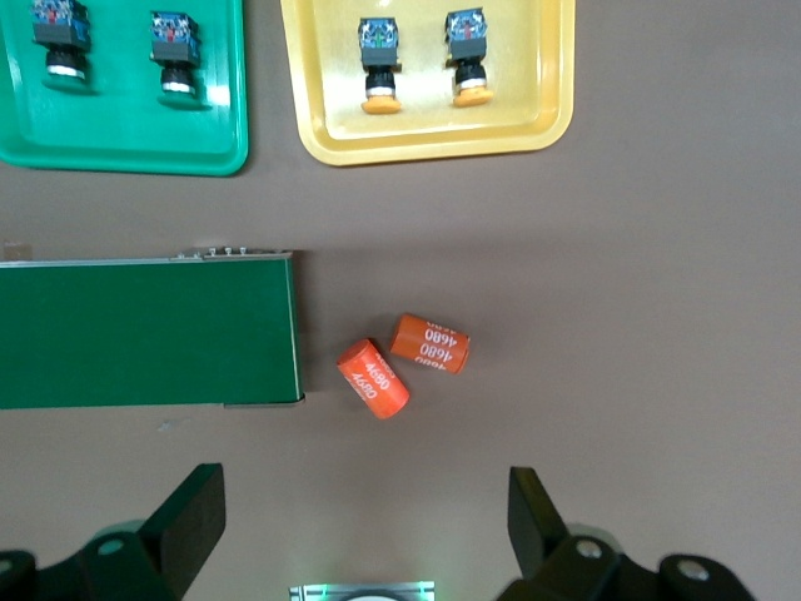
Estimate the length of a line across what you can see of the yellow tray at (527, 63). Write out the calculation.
Actual size ≈ 26.4 cm
Edges: (293, 82), (572, 82)
Size in the image = 572 - 293 = 279 px
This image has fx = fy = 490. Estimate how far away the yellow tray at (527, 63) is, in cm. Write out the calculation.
Distance = focal length × actual size / size in the image = 490 × 26.4 / 279 = 46.4 cm
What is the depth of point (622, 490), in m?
0.619
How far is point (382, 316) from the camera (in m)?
0.549
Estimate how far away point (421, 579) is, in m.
0.656
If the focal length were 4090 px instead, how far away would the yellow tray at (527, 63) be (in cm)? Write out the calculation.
Distance = focal length × actual size / size in the image = 4090 × 26.4 / 279 = 387.0 cm
